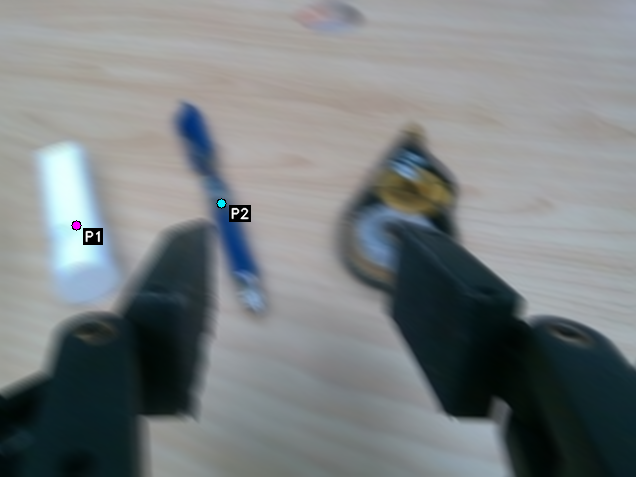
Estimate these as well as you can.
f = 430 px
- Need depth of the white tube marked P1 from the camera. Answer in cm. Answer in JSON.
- {"answer_cm": 18.5}
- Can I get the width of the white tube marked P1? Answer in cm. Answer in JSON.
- {"answer_cm": 2.2}
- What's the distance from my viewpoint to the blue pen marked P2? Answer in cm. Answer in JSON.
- {"answer_cm": 20.4}
